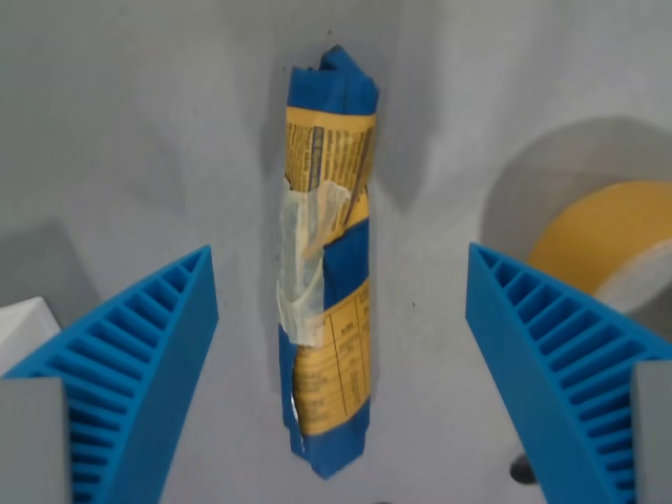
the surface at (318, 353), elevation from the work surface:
4cm.
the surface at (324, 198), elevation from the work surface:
3cm.
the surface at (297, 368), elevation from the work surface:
3cm.
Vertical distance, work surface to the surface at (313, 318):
4cm.
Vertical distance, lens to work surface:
23cm.
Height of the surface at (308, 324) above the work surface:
4cm.
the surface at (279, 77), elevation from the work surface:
0cm.
